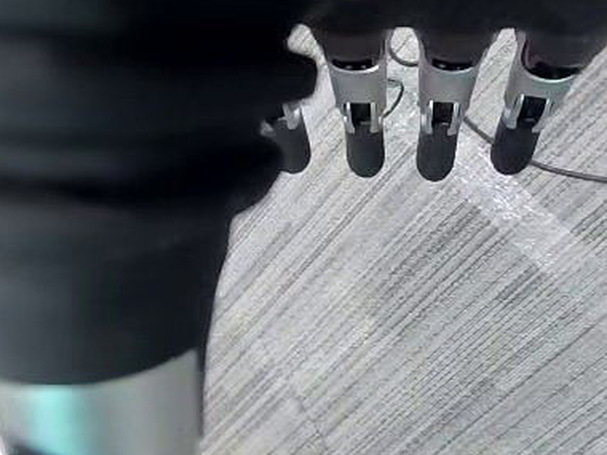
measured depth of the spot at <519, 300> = 21.4 in
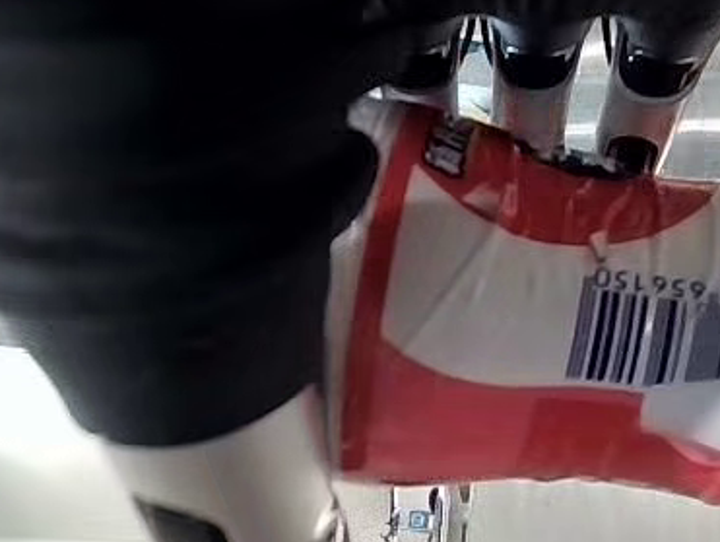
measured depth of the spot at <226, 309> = 2.5 in
